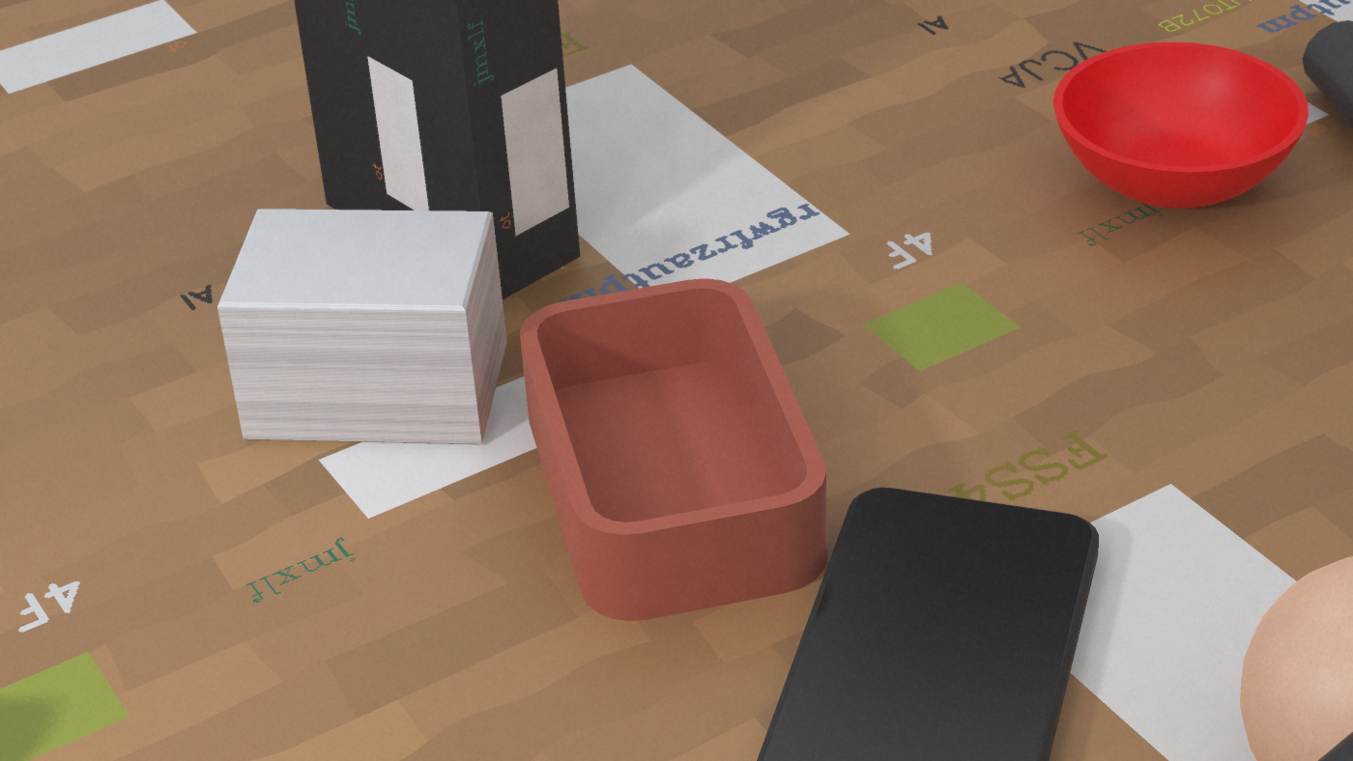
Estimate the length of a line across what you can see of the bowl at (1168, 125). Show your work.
True size ≈ 7.6 cm
Edges: (1059, 125), (1305, 125)
Size in the image = 1305 - 1059 = 246 px
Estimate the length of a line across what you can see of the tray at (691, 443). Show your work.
True size ≈ 7.3 cm
Edges: (544, 472), (805, 421)
Size in the image = √((805 - 544)² + (472 - 421)²) = 266 px
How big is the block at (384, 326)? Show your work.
True size ≈ 8.6 cm
Edges: (221, 324), (504, 328)
Size in the image = √((504 - 221)² + (328 - 324)²) = 283 px
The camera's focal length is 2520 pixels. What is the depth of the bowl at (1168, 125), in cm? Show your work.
Distance from the camera = focal length · true size / size in the image = 2520 · 7.6 / 246 = 77.9 cm
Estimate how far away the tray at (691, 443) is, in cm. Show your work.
Distance from the camera = focal length · true size / size in the image = 2520 · 7.3 / 266 = 69.2 cm
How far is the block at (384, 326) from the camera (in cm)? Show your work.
Distance from the camera = focal length · true size / size in the image = 2520 · 8.6 / 283 = 76.6 cm
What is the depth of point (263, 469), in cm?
72.3
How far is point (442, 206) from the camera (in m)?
0.776
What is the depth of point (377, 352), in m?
0.709
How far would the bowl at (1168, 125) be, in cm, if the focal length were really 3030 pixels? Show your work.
Distance from the camera = focal length · true size / size in the image = 3030 · 7.6 / 246 = 93.6 cm
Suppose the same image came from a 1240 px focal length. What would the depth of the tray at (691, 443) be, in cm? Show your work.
Distance from the camera = focal length · true size / size in the image = 1240 · 7.3 / 266 = 34.0 cm
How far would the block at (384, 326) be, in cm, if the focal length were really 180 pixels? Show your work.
Distance from the camera = focal length · true size / size in the image = 180 · 8.6 / 283 = 5.5 cm
